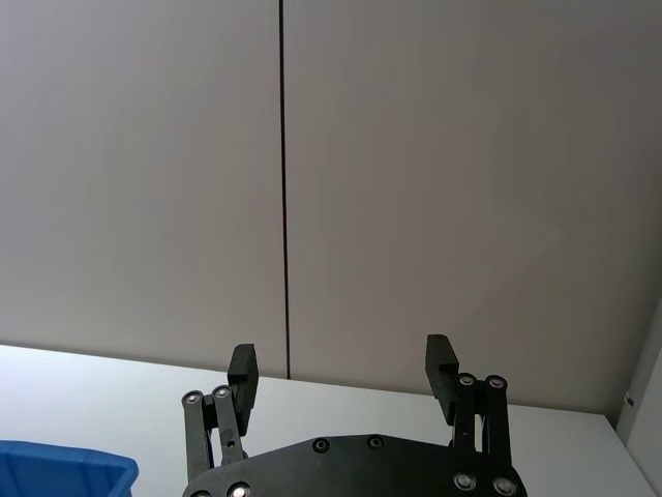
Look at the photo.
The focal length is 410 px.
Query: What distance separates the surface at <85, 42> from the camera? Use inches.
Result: Around 18.5 in
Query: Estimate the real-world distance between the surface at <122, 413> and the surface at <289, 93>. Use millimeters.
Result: Around 442 mm
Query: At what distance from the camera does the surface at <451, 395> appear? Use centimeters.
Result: Around 14.7 cm
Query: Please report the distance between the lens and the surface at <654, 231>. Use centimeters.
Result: Around 43.9 cm
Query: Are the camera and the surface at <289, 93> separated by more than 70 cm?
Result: No
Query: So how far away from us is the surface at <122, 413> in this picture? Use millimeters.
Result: Around 511 mm
